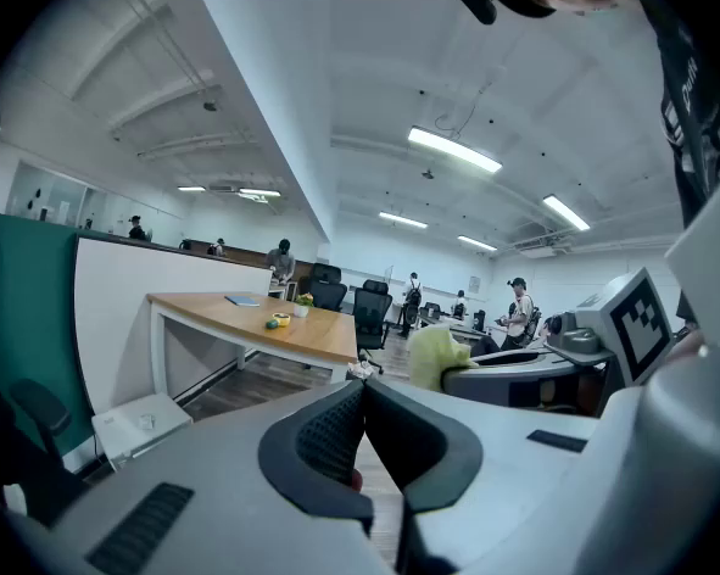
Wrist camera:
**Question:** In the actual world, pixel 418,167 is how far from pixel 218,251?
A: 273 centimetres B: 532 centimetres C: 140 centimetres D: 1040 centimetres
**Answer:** B

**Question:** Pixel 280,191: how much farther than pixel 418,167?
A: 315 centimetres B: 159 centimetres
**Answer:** B

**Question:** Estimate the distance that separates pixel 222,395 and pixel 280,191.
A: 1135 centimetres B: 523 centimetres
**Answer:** B

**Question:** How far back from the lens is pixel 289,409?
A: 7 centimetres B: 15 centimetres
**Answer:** A

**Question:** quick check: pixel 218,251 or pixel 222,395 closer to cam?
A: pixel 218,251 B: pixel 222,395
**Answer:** B

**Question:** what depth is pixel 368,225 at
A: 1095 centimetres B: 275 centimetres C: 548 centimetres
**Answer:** C

